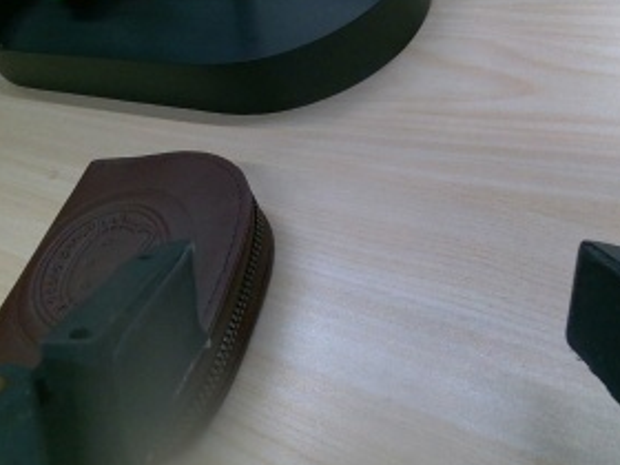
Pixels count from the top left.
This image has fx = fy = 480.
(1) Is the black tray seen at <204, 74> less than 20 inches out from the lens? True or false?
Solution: true
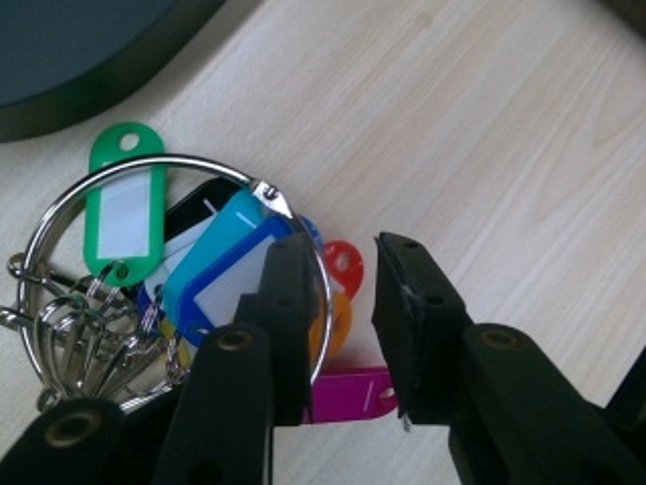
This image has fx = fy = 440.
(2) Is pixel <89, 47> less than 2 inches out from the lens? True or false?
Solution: false
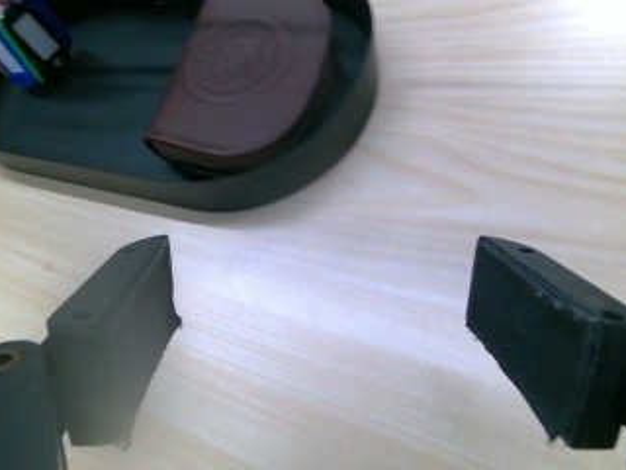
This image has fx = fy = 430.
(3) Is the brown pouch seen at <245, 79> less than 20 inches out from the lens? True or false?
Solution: true
